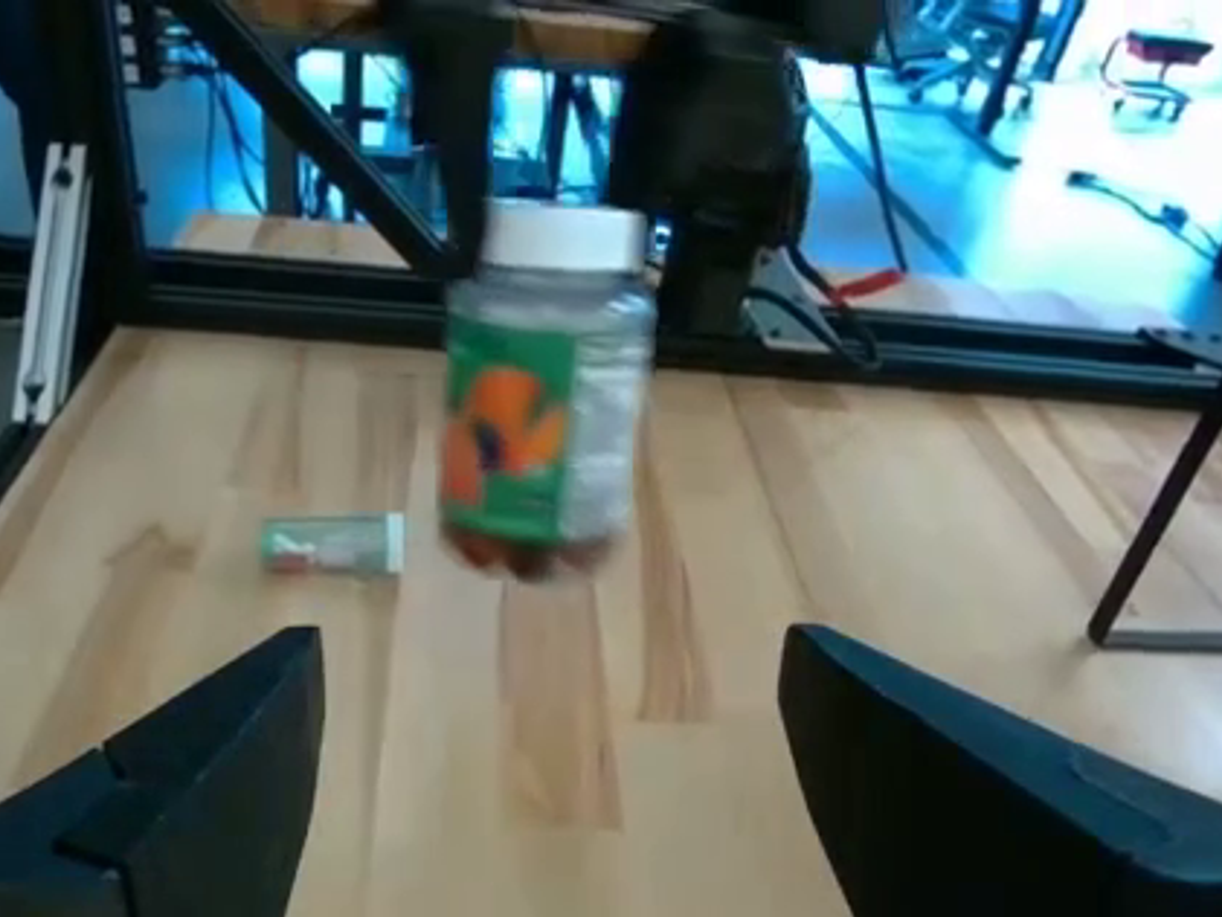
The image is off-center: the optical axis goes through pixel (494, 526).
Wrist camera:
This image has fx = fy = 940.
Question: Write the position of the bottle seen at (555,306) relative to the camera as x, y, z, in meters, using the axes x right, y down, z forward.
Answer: 0.020, -0.059, 0.269

